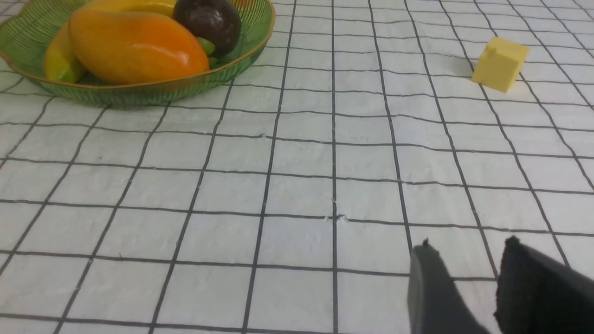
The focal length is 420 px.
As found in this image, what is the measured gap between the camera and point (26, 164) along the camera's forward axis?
1.010 feet

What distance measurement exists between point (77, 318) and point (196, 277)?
0.064 m

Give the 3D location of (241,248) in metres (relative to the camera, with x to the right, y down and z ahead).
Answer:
(-0.040, 0.046, 0.261)

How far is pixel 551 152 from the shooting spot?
13.45 inches

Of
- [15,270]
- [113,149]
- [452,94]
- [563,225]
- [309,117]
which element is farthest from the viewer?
[452,94]

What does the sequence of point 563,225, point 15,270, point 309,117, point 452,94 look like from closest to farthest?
point 15,270 → point 563,225 → point 309,117 → point 452,94

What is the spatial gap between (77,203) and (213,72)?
14.4 cm

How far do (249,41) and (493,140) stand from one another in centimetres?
25.3

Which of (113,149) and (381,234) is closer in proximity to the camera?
(381,234)

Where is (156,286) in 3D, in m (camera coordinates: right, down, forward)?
(-0.085, 0.064, 0.240)

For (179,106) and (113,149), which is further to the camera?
(179,106)

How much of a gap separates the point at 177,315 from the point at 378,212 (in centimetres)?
14.1

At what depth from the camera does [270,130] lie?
34.8cm

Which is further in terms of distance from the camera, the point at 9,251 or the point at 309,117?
the point at 309,117

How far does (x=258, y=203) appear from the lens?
0.288 meters

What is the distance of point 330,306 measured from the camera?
235 mm

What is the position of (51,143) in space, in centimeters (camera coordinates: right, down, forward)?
(-19.5, -2.4, 32.5)

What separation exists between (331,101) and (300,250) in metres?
0.167

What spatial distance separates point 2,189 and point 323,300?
23.2 cm

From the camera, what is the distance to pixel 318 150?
33.1 centimetres

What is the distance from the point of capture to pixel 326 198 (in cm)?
29.4

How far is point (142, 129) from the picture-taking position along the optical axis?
341mm

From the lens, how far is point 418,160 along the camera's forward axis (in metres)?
0.326
